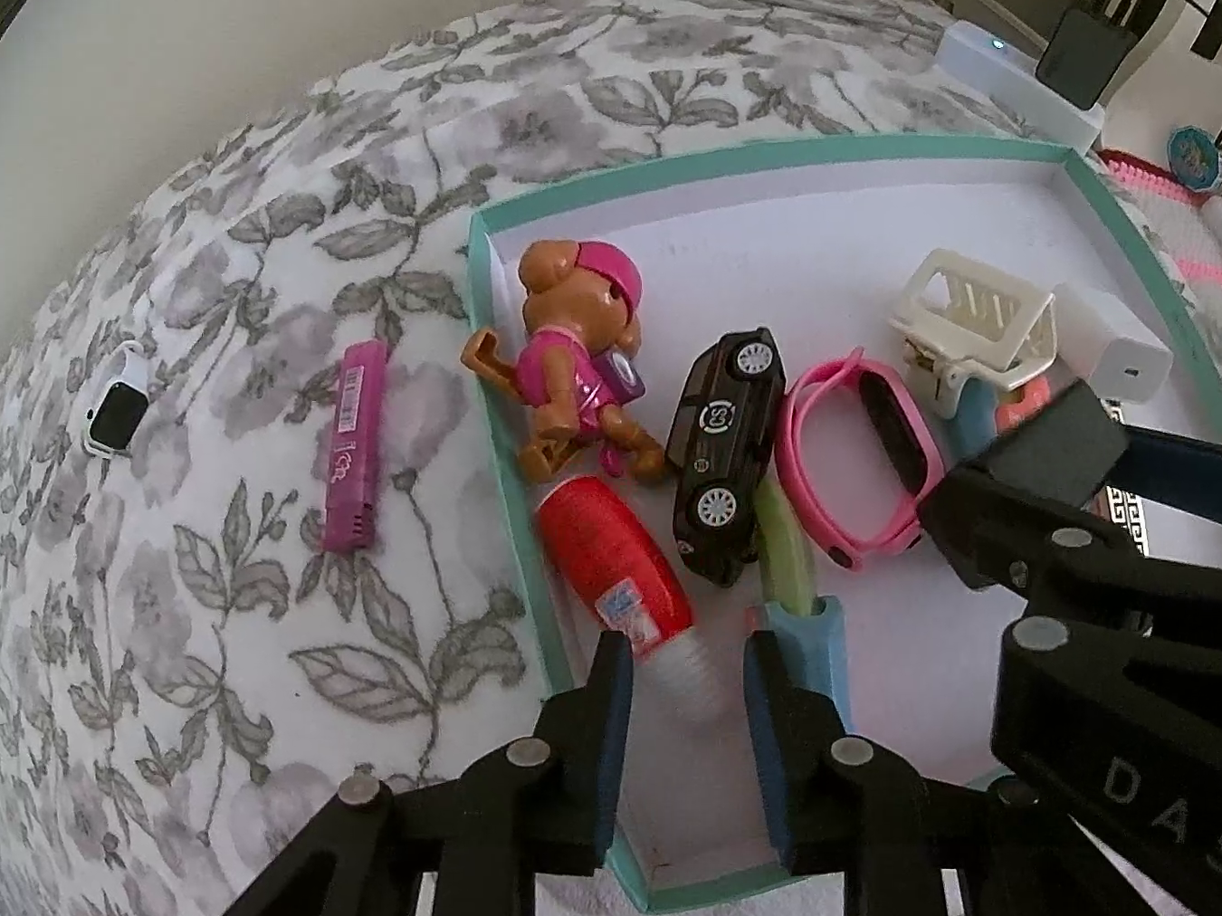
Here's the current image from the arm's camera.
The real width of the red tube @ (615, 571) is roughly 2.8 cm.
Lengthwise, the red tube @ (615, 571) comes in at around 5.4 cm.
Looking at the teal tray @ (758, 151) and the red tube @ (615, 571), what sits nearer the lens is the red tube.
